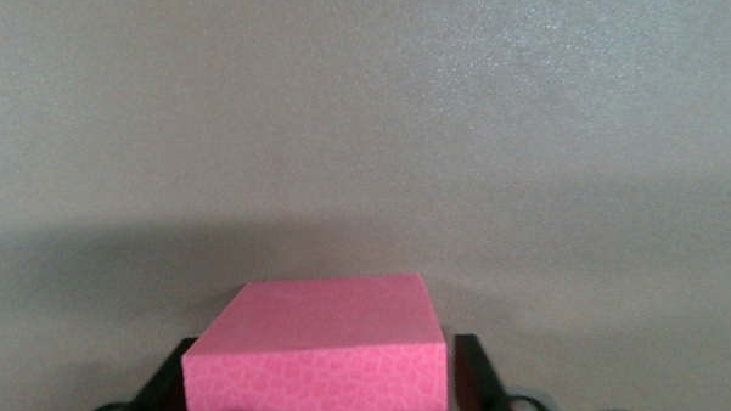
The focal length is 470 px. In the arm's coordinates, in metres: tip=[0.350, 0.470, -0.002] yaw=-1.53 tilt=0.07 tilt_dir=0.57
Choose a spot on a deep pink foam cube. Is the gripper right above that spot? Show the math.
Deep pink foam cube: at (318, 372)
Going straight down, the gripper lands at: (331, 345)
Offset right in the picture ~ 0.003 m
Offset up in the picture ~ 0.018 m (as if seen from straight overhead; perspective puts the point's pixel below the landing spot)
Picture right, in the arm's axes = (cos(yaw), sin(yaw)) = (cos(-1.53), sin(-1.53)) = (0.041, -0.999)
Picture up, in the arm's axes = (-sin(yaw), cos(yaw)) = (0.999, 0.041)
Move = offset right * picture right + offset up * picture up = 0.003 * (0.041, -0.999) + 0.018 * (0.999, 0.041) = (0.018, -0.002) m
New position = tip + move = (0.350, 0.470) + (0.018, -0.002) = (0.368, 0.468) m
Length of the move = sqrt(0.018**2 + (-0.002)**2) = 0.018 m
Lined up (within 0.02 m)? 0.018 < 0.02, so yes
